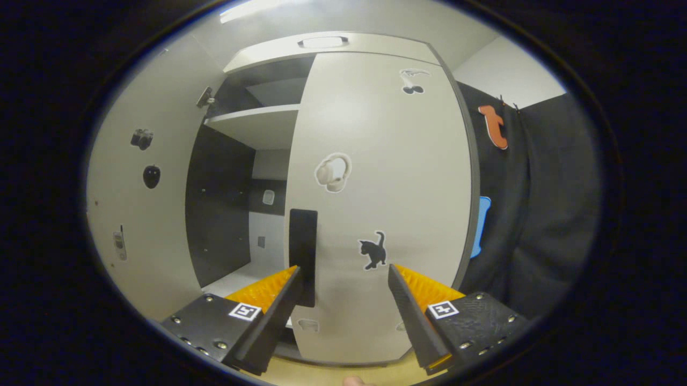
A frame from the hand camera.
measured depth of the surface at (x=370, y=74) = 8.2 inches
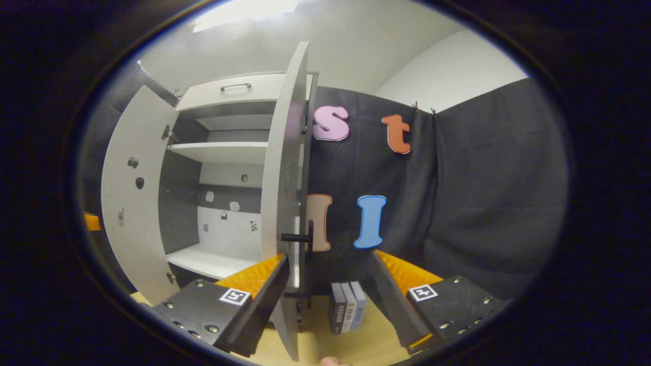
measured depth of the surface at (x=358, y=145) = 30.3 inches
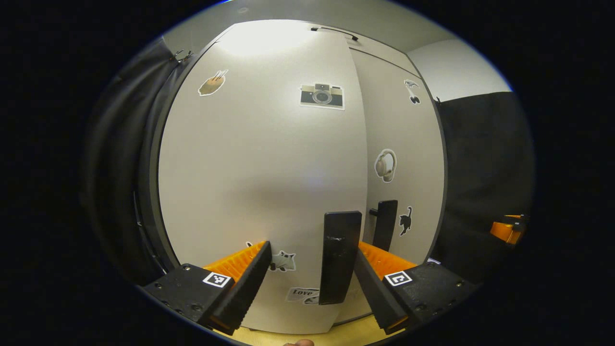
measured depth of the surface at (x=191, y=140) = 5.3 inches
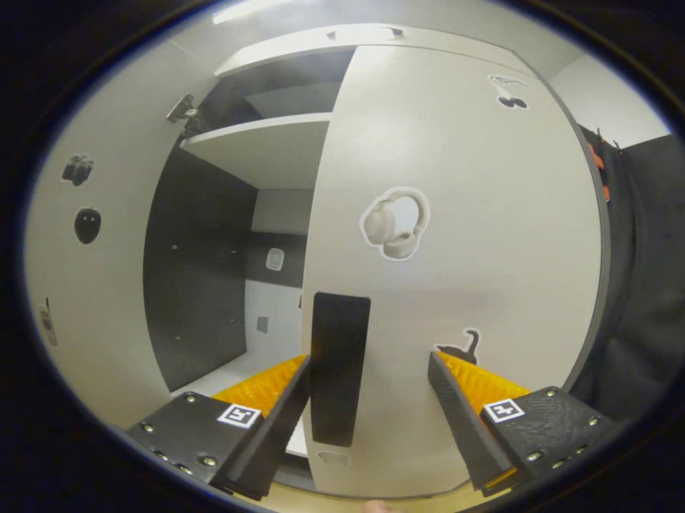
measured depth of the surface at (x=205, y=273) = 14.3 inches
